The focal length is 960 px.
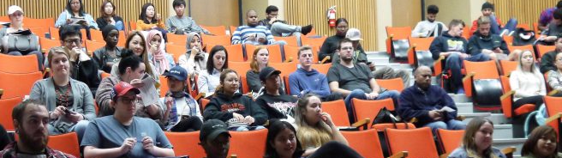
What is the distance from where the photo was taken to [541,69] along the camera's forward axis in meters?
8.96

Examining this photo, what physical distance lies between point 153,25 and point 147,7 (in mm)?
243

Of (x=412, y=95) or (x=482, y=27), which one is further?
(x=482, y=27)

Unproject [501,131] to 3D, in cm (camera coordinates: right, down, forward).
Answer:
(179, 43, 786)

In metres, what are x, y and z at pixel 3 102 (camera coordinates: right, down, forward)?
(-1.62, 0.14, 5.57)

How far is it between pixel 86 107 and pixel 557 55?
15.1ft

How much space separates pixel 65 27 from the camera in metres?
7.04

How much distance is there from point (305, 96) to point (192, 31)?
17.6 feet

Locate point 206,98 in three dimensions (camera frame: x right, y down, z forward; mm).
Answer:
(-551, 143, 7132)

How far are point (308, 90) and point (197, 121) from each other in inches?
82.1

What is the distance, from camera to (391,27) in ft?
38.7

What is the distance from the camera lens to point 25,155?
3601 mm

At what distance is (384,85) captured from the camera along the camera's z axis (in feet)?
27.1

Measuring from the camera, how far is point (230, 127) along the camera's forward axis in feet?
19.9

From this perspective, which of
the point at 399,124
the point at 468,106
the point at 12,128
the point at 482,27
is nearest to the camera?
the point at 12,128

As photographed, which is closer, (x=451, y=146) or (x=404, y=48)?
(x=451, y=146)

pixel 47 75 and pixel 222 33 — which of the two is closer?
pixel 47 75

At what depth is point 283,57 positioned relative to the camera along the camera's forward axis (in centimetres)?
972

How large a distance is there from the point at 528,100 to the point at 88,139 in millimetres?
4279

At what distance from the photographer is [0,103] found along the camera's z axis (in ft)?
18.2

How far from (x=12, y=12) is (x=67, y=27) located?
1460 mm

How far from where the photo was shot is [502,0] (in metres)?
13.6

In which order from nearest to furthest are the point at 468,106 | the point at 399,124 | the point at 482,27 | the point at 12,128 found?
the point at 12,128
the point at 399,124
the point at 468,106
the point at 482,27
